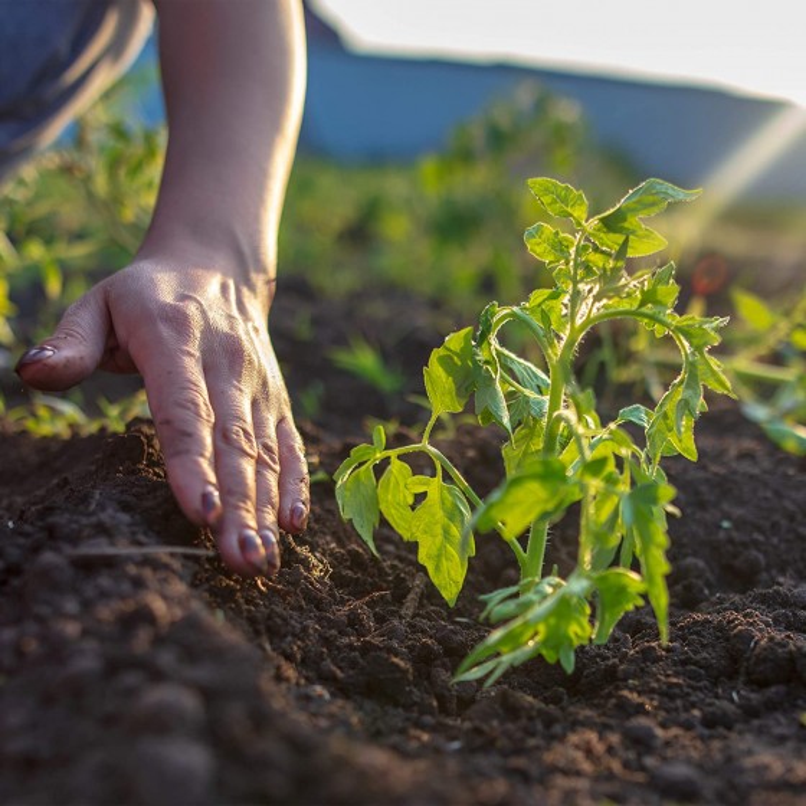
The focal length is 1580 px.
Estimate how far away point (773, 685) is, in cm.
76.0
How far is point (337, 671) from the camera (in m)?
0.749
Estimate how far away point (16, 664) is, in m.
0.638
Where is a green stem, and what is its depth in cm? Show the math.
Position in the image: (557, 395)
Opposite edges: (546, 455), (572, 330)
Span in pixels = sqrt((572 - 546)^2 + (455 - 330)^2) = 128 px
Actual span: about 5.9 cm
Depth = focal length * actual span / span in pixels = 1580 * 5.9 / 128 = 72.8 cm
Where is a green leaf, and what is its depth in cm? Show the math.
Position in the image: (651, 541)
Opposite edges: (644, 484), (664, 641)
Span in pixels = sqrt((664 - 644)^2 + (641 - 484)^2) = 158 px
Actual span: about 6.6 cm
Depth = focal length * actual span / span in pixels = 1580 * 6.6 / 158 = 66.0 cm
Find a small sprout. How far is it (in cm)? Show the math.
Position in the image: (551, 442)
Opposite edges: (478, 675), (651, 179)
Span in pixels = sqrt((651 - 478)^2 + (675 - 179)^2) = 525 px
Actual span: about 24.9 cm
Depth = focal length * actual span / span in pixels = 1580 * 24.9 / 525 = 74.9 cm
